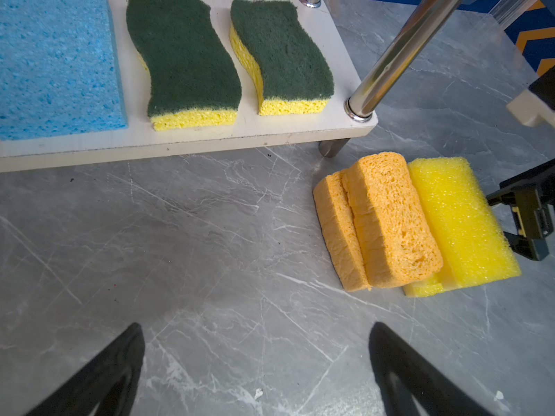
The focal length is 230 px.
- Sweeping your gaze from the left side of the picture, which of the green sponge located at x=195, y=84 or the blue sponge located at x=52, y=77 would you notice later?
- The green sponge.
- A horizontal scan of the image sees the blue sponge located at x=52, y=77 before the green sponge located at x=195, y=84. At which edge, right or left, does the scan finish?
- Right.
